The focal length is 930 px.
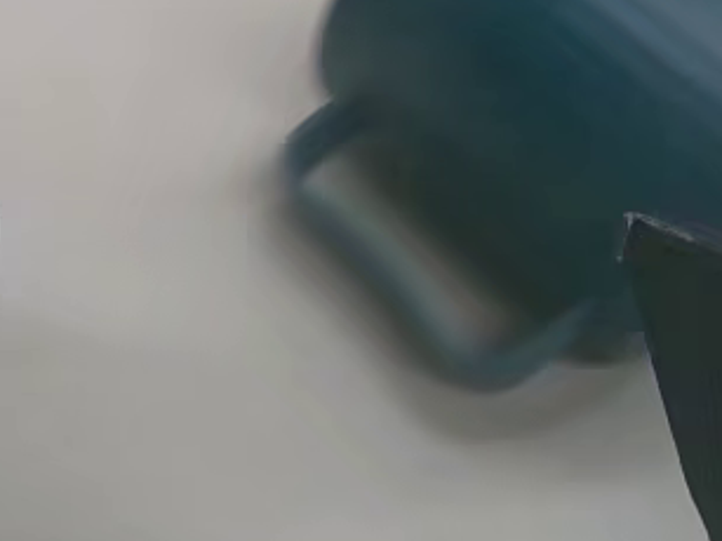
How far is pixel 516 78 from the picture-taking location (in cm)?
18.5

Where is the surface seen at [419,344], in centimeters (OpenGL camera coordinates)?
(1.2, -1.6, -20.5)

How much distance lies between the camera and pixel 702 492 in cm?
9.0

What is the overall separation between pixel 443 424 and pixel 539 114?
0.06 metres

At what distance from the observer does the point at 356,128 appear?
0.716ft

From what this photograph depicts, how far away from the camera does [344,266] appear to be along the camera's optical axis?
0.703 feet

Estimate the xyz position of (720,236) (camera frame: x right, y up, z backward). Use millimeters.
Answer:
(35, 4, -95)

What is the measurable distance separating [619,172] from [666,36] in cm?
3.0

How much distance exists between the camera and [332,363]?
19.6cm

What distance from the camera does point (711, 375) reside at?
88mm

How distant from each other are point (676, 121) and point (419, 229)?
0.06m

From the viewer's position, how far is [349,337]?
20.1 cm

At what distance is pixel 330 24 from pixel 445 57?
34 mm

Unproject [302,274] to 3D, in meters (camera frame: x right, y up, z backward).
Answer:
(-0.014, -0.001, -0.210)

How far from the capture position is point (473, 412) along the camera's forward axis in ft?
0.64

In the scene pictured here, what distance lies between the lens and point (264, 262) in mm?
210
